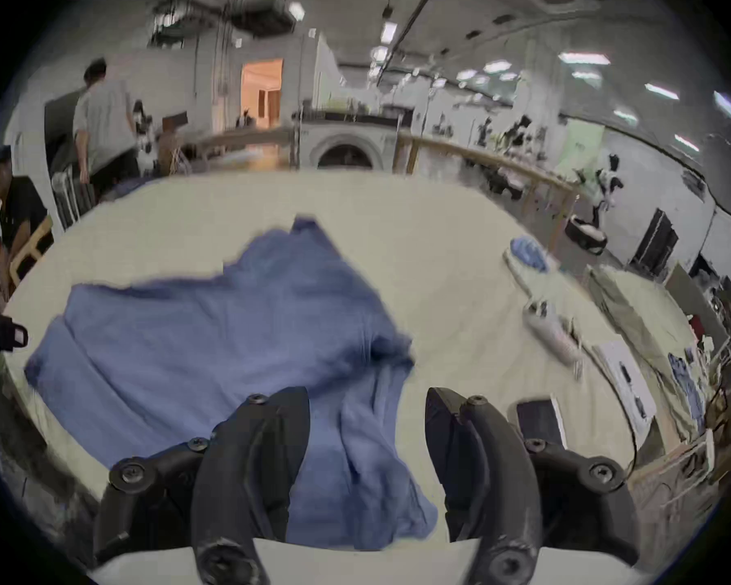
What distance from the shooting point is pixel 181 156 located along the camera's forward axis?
9.816ft

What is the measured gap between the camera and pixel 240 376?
0.215 meters

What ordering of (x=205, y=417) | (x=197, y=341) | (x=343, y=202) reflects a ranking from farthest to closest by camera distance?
(x=343, y=202) > (x=197, y=341) > (x=205, y=417)

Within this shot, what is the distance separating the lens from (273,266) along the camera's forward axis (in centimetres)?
34.1

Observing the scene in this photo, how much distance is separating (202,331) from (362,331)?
0.205 metres

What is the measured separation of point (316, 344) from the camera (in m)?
0.253

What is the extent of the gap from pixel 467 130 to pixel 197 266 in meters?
7.851

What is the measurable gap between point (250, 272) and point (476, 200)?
873 mm

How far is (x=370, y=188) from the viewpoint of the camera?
0.729 meters

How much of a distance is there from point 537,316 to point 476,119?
772.8 cm

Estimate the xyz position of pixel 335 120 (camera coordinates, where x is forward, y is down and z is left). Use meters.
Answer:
(1.091, -0.987, 0.174)

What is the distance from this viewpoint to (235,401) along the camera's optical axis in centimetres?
19.3

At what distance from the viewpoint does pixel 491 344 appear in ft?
0.942

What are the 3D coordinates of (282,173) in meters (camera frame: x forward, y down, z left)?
(0.848, -0.498, 0.348)

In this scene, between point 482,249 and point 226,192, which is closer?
point 482,249

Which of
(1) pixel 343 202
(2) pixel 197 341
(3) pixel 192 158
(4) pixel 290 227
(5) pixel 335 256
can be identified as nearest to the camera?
(2) pixel 197 341

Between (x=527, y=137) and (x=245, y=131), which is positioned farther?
(x=527, y=137)

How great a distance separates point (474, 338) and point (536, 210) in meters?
4.474

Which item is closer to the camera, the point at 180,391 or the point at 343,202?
the point at 180,391

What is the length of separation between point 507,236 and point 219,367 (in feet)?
2.412

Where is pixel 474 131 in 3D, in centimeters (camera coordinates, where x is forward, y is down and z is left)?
(529.7, -479.0, -326.0)

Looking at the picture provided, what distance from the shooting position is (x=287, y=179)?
0.770 meters

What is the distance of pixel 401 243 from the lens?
46.1cm
